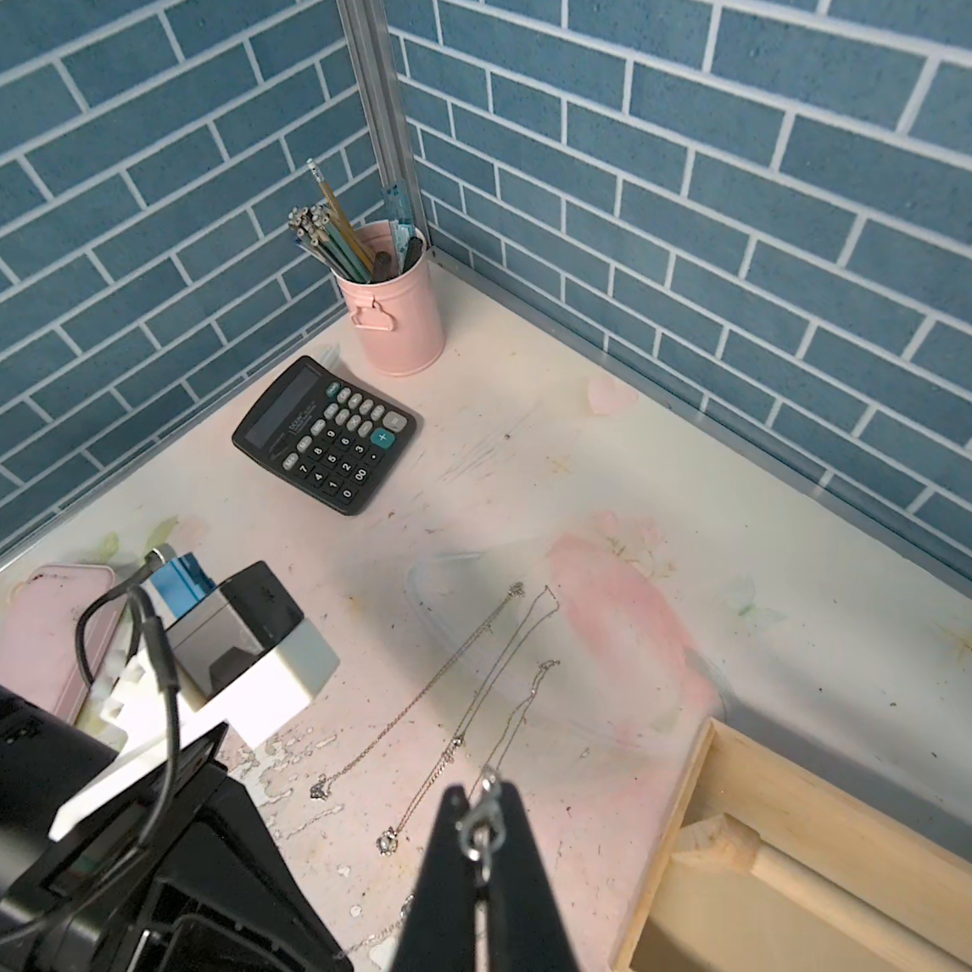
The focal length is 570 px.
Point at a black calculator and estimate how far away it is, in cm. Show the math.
Position in the image: (326, 432)
Endpoints: (262, 394), (389, 470)
Size in the image = sqrt((389 - 262)**2 + (470 - 394)**2) = 148 px
True size ~ 15.2 cm
Distance = focal length * true size / size in the image = 570 * 15.2 / 148 = 58.5 cm
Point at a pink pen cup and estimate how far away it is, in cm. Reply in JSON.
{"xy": [393, 312], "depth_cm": 55.4}
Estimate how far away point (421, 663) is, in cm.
46.4
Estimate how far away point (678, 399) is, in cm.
58.2
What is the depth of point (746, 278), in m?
0.45
